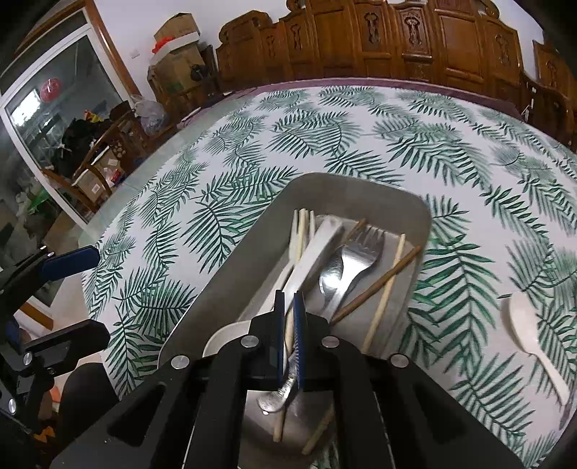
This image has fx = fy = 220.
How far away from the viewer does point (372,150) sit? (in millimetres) Somewhere near 277 millimetres.
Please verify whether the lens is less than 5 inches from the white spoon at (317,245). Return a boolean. false
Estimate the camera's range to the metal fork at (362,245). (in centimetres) It's roughly 17.8 centimetres from the lens.
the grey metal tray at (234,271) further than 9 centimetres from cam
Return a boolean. true
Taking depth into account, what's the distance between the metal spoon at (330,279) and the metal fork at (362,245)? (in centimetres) That's roughly 4.2 centimetres.
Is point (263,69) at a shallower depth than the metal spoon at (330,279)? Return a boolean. false
